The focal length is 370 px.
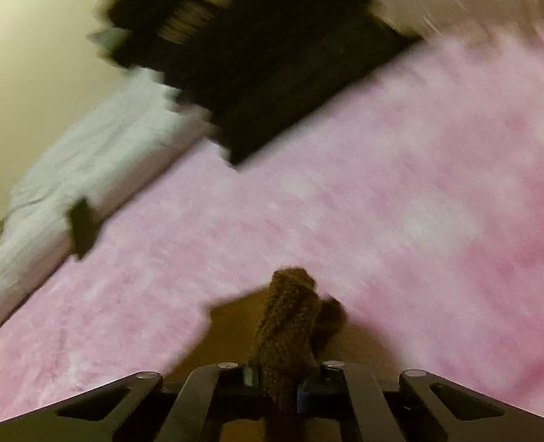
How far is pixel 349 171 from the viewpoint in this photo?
359 mm

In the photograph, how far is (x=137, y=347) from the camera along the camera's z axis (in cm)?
36.6

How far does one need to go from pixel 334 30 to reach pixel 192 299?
1.282ft

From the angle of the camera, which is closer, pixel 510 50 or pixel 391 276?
pixel 391 276

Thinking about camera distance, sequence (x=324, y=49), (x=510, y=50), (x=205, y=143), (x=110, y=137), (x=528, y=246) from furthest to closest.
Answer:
(x=110, y=137), (x=205, y=143), (x=324, y=49), (x=510, y=50), (x=528, y=246)

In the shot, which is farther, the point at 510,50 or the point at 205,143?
the point at 205,143

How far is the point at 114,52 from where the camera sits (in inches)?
19.44

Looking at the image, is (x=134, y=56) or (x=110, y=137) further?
(x=110, y=137)

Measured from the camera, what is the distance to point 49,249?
0.814m

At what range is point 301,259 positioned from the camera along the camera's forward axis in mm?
303

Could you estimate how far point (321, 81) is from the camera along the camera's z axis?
19.45 inches

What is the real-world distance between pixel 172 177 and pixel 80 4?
1.483m

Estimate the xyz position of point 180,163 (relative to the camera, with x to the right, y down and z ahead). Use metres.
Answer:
(-0.204, -0.130, 0.809)

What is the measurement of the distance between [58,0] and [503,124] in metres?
2.062

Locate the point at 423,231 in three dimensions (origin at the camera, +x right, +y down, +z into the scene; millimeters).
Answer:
(101, 6, 237)

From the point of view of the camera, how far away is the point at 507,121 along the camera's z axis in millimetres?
258

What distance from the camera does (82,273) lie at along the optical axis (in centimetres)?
67.7

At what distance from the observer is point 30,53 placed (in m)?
1.513

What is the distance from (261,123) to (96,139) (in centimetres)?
94.5

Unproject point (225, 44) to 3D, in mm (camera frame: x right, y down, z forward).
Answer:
(-65, -246, 477)

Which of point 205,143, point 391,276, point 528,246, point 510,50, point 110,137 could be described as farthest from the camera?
point 110,137

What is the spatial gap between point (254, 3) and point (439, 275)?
42.0 cm

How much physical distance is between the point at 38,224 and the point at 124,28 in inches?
23.22
